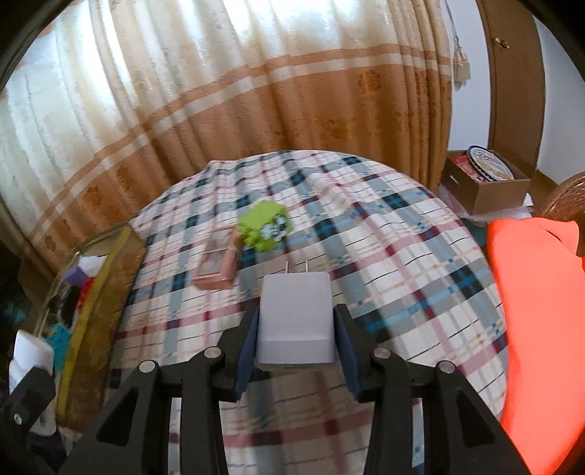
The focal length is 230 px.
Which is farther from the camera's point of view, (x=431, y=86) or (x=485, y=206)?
(x=485, y=206)

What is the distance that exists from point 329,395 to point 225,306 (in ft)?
0.38

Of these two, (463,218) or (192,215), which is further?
(463,218)

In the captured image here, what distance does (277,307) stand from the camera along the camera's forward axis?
0.360 feet

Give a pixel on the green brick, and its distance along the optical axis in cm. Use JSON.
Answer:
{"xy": [264, 228], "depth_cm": 20.0}

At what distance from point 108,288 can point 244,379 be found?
224 mm

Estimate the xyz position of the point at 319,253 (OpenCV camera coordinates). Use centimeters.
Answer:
(2.1, 0.2, 19.5)

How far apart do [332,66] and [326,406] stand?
684 mm

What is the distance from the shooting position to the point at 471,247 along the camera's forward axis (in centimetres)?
14.5

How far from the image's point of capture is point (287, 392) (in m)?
0.12

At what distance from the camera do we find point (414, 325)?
0.407ft

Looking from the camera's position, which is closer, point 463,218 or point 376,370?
point 376,370

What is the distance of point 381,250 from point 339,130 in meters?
0.56

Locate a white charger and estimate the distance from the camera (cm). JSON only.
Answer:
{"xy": [295, 322], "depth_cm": 10.4}

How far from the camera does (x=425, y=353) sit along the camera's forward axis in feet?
0.36

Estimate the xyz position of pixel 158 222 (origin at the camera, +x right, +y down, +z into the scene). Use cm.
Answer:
(-22.4, -4.9, 31.9)

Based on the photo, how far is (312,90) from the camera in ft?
1.65

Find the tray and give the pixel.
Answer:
[99,292]

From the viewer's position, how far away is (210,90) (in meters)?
0.41

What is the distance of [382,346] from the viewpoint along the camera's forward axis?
123 millimetres

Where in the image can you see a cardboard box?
(487, 187)
